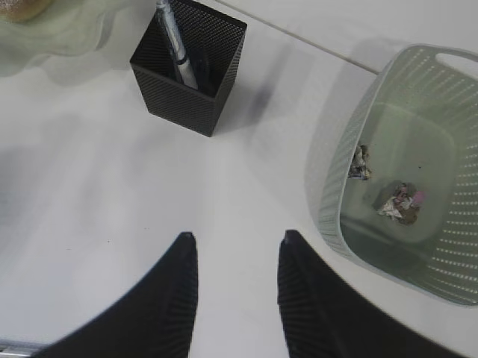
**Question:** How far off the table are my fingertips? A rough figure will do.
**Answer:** 10 inches.

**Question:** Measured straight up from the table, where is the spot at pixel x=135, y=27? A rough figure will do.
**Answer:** 0 inches.

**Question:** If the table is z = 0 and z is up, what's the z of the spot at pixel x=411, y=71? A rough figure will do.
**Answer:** 2 inches.

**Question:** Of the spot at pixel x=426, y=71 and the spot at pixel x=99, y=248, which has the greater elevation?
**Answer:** The spot at pixel x=426, y=71.

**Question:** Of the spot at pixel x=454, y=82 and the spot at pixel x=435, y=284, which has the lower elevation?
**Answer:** The spot at pixel x=435, y=284.

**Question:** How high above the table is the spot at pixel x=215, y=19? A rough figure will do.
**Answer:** 4 inches.

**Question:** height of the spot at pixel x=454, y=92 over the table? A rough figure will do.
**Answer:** 2 inches.

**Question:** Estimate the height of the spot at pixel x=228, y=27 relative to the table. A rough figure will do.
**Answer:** 4 inches.

